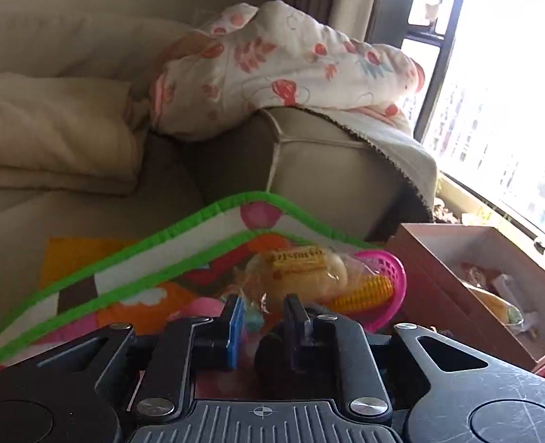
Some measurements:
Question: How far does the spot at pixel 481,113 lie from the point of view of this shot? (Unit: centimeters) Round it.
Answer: 221cm

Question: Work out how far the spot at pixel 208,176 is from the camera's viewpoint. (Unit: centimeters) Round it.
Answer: 55cm

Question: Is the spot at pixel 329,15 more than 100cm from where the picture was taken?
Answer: Nope

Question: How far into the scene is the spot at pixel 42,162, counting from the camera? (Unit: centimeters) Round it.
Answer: 42cm

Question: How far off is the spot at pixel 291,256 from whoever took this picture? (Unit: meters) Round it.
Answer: 0.27m

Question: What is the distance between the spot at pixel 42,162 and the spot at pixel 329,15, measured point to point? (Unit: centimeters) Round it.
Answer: 62cm

